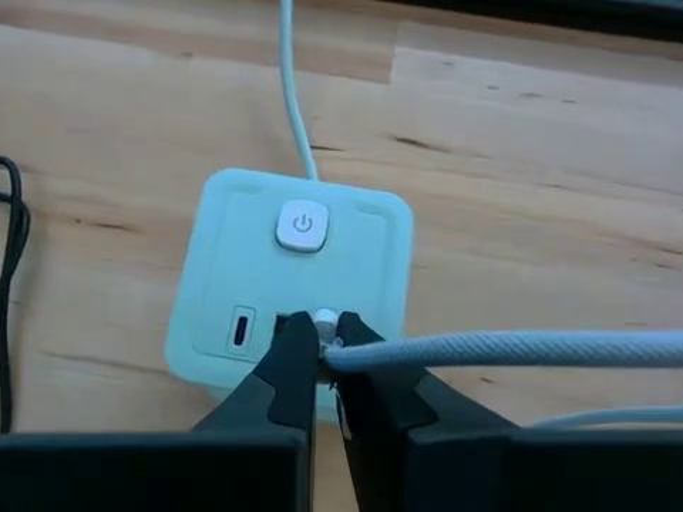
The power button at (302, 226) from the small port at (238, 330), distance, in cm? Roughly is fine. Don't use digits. Four centimetres
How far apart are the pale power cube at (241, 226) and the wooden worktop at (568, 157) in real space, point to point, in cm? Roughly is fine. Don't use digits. Nineteen centimetres
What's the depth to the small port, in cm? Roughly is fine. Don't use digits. Thirteen centimetres
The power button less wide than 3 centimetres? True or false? True
